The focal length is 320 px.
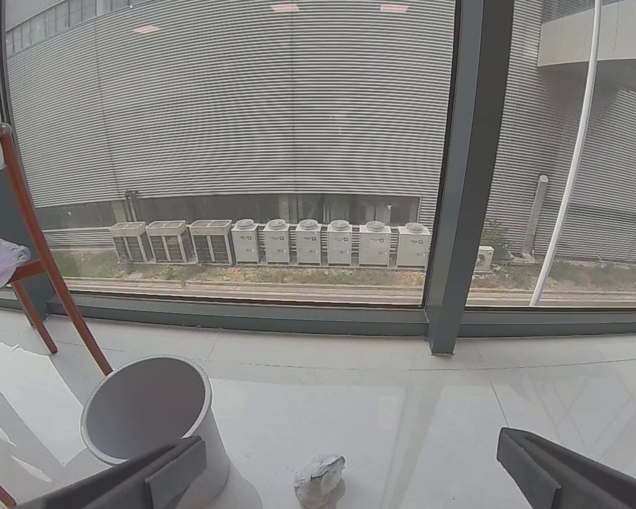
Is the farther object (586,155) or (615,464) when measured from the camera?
(586,155)

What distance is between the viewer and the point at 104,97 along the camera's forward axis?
805 millimetres

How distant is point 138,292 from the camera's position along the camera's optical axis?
1.09m

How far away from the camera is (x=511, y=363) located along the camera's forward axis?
2.543 feet

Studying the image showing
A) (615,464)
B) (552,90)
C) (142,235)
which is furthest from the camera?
(142,235)

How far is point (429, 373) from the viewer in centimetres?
77.6

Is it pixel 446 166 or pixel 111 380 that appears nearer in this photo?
pixel 111 380

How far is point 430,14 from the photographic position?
62.8cm

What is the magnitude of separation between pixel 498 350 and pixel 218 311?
2.870 ft

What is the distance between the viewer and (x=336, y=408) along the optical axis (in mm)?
700

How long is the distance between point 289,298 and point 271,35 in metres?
0.75

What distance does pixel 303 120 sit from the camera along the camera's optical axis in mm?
785

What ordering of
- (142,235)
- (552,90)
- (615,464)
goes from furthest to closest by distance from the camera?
(142,235), (552,90), (615,464)

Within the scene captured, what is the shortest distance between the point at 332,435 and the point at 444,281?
1.511ft

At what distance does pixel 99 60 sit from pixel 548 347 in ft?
5.22

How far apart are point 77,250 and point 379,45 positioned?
118.8 cm

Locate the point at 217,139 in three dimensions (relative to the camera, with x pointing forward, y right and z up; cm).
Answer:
(83.3, -27.3, 31.1)

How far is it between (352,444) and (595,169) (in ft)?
3.26

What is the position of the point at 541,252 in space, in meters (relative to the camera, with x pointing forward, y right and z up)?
(0.845, 0.687, 0.017)

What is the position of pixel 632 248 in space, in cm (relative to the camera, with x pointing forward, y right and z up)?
(78.0, 106.0, 4.7)

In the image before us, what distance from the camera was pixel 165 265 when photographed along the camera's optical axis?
1034 mm

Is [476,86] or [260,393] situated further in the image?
[260,393]

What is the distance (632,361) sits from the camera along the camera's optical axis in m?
0.70
